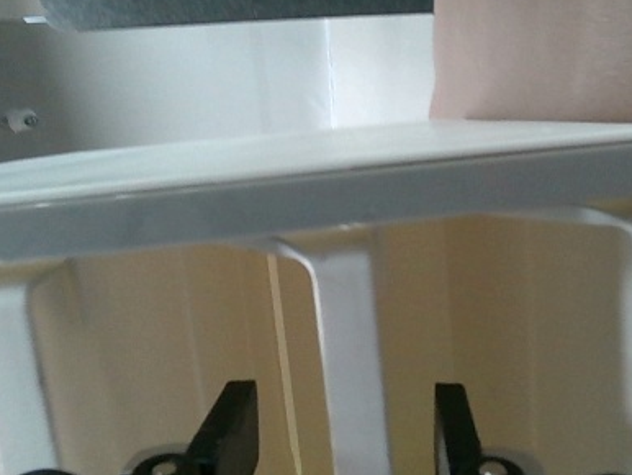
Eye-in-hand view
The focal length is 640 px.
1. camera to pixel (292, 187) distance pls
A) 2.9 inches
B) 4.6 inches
B
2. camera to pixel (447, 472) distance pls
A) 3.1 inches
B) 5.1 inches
B
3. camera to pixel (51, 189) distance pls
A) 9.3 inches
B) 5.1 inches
B
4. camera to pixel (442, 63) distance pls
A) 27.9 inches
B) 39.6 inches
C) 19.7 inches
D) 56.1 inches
C
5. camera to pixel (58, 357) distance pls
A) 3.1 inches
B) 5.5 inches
B
